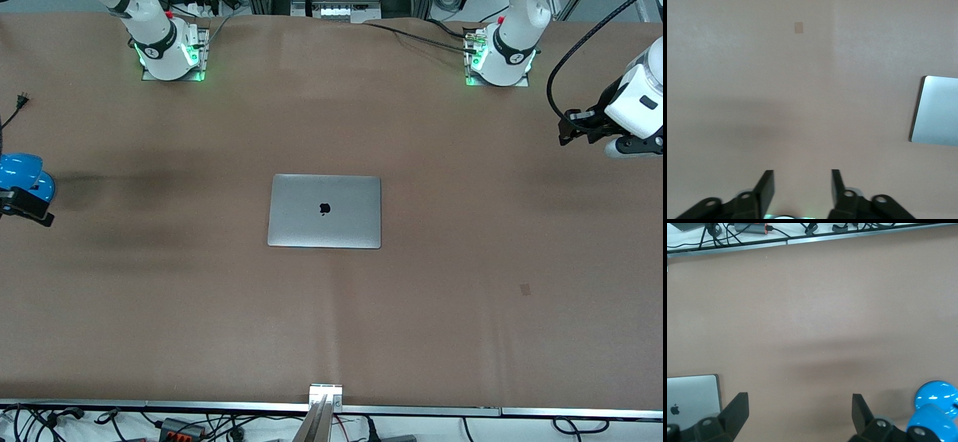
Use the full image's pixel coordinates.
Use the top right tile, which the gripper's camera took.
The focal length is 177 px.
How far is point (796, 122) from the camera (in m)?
0.557
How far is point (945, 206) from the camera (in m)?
0.619
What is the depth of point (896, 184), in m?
0.602
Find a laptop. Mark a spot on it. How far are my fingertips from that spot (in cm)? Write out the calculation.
Where the fingertips would meet: pixel (802, 178), depth ≈ 16.4 cm
Laptop: pixel (937, 111), depth ≈ 53.6 cm
Forward = object depth - fingertip depth = 53.6 - 16.4 = 37.2 cm
Right of the fingertips ≈ 39.1 cm
Down from the fingertips ≈ -6.1 cm
Total distance = √(forward² + right² + down²) = √(37.2² + 39.1² + (-6.1)²) = 54.3 cm
